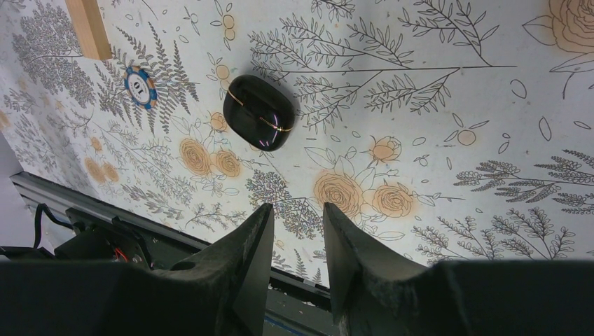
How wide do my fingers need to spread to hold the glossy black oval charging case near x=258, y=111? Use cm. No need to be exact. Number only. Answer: 5
